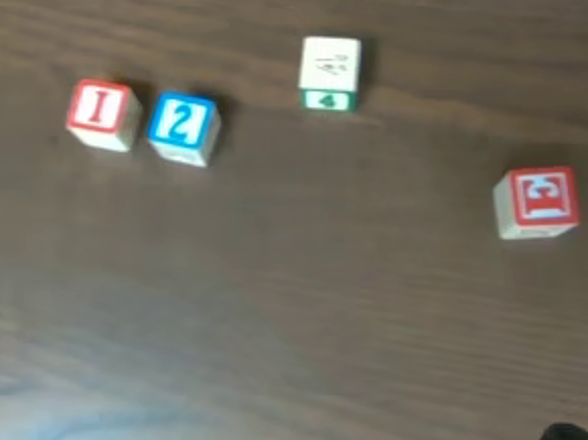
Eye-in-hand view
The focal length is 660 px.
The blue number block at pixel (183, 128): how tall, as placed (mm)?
31
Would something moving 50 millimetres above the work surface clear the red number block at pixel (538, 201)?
yes
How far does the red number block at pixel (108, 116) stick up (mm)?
31
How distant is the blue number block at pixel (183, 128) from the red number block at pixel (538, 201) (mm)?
185
